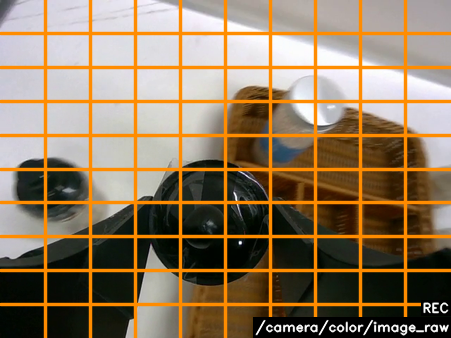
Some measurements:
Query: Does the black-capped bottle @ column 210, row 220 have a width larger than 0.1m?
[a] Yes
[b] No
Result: b
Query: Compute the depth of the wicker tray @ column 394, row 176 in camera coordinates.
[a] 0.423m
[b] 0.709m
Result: a
